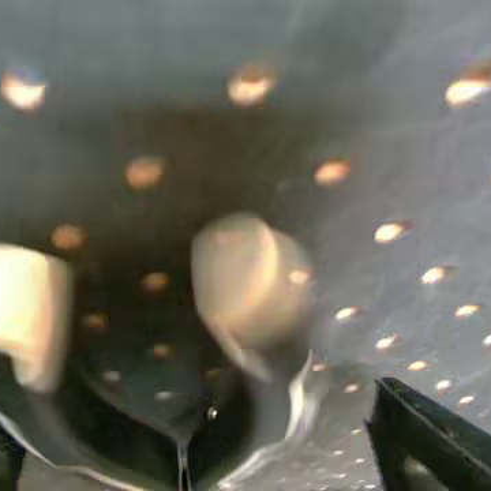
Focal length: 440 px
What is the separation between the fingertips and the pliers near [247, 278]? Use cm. Approximately 4.2 cm
